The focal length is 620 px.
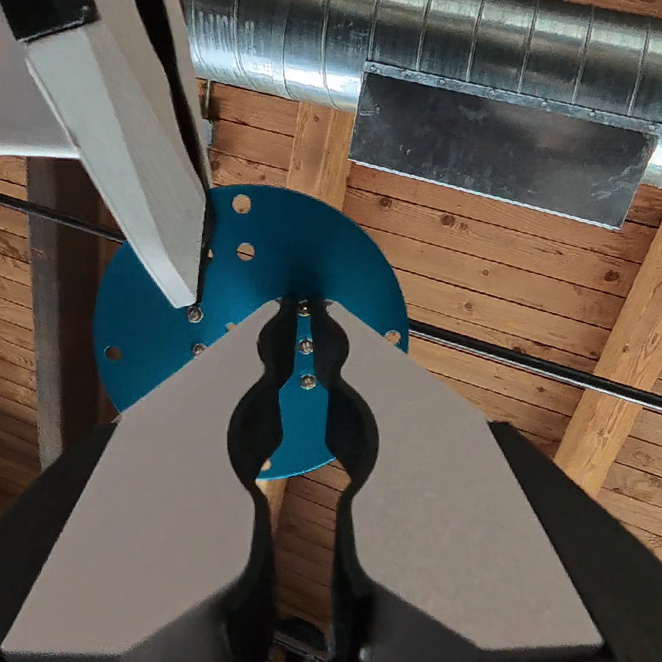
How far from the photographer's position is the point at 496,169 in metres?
1.532

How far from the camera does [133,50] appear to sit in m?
0.118

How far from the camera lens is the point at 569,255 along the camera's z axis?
223.4 centimetres

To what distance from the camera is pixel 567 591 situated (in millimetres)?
70

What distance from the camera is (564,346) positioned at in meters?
2.358

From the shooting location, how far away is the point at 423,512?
0.261 ft

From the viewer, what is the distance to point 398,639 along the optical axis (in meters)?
0.068

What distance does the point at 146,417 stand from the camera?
95 millimetres

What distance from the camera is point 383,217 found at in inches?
94.62
